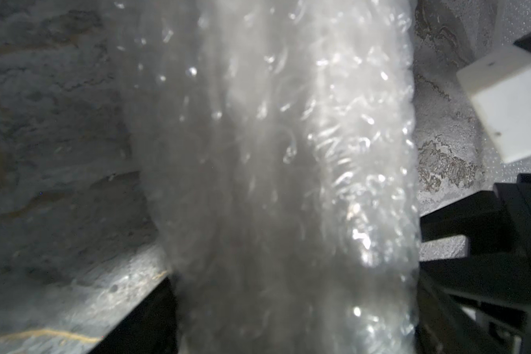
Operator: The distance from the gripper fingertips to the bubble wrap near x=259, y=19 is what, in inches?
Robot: roughly 3.3 inches
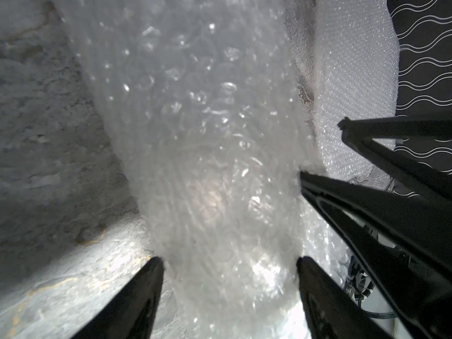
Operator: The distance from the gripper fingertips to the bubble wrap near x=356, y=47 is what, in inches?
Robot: roughly 14.3 inches
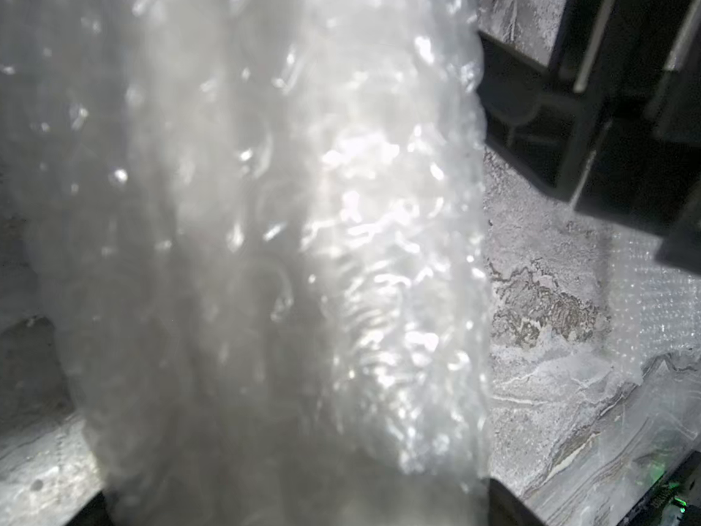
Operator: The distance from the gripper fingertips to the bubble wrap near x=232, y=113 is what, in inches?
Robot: roughly 3.2 inches
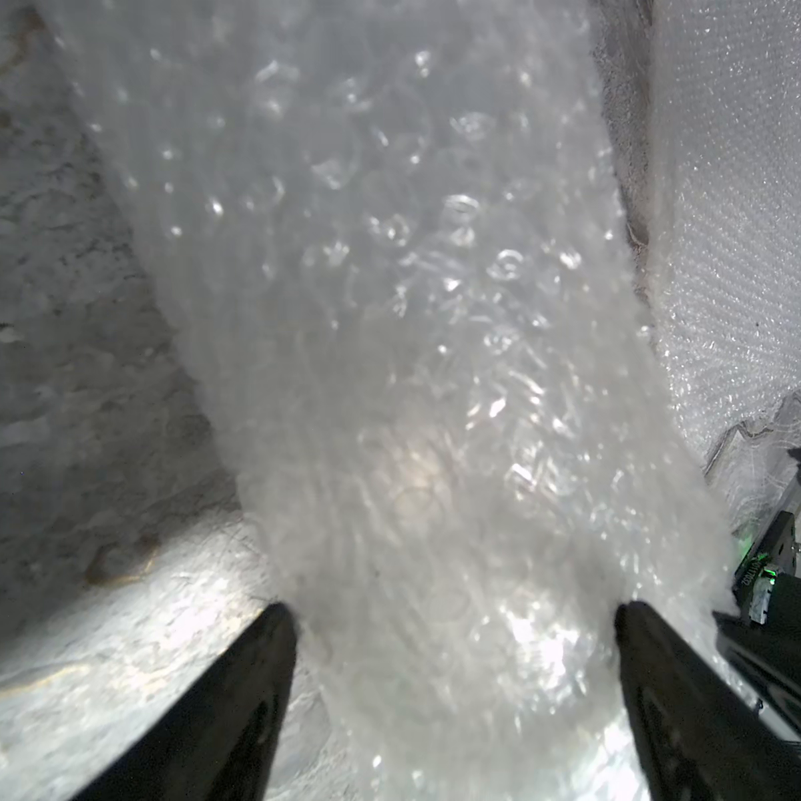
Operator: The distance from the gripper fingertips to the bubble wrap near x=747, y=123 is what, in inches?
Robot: roughly 14.0 inches
